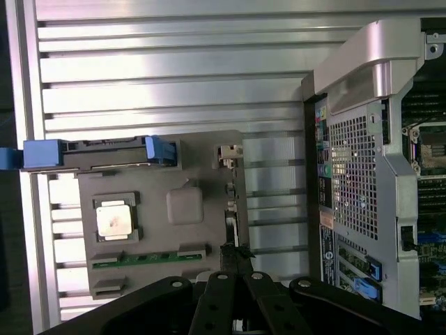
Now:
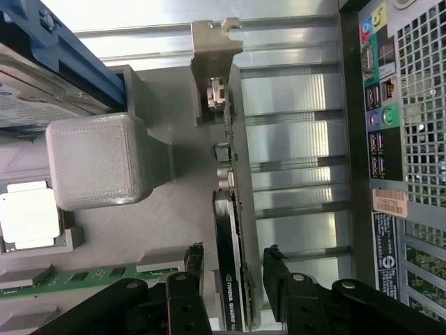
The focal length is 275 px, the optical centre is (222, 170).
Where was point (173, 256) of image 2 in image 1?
[198, 247]
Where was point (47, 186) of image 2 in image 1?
[125, 203]
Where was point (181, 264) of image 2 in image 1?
[203, 252]
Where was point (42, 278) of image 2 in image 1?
[120, 258]
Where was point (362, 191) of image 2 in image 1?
[314, 212]
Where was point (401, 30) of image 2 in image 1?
[331, 125]
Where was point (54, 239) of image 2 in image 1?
[128, 235]
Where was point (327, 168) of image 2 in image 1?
[295, 196]
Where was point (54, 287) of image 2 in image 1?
[128, 263]
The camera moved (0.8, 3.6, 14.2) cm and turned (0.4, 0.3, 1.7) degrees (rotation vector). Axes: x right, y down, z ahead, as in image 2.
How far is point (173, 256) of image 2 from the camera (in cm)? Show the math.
Match in image 1: (198, 247)
Lens distortion: small
Corrected for the turn = (198, 247) rotated by (-0.4, -0.3, -1.7) degrees = (199, 250)
Parallax in x = 199 - 173 = 26 px
Pixels from centre = 199 - 222 = -23 px
Depth = (focal length * move right - pixels from centre * move ahead) / parallax = (275 * 0.8 - (-23) * 14.2) / 26 = (220 - (-326.6)) / 26 = 546.6 / 26 = 21.0 cm
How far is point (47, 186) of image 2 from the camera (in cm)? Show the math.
Match in image 1: (125, 203)
Lens distortion: small
Corrected for the turn = (125, 203) rotated by (-0.4, -0.3, -1.7) degrees = (124, 208)
Parallax in x = 124 - 47 = 77 px
Pixels from centre = 124 - 222 = -98 px
Depth = (focal length * move right - pixels from centre * move ahead) / parallax = (275 * 0.8 - (-98) * 14.2) / 77 = (220 - (-1391.6)) / 77 = 1611.6 / 77 = 20.9 cm
